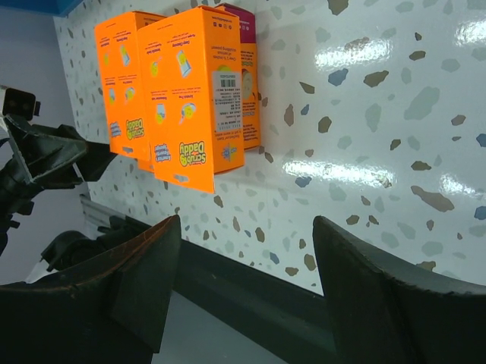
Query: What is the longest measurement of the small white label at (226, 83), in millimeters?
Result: roughly 48 millimetres
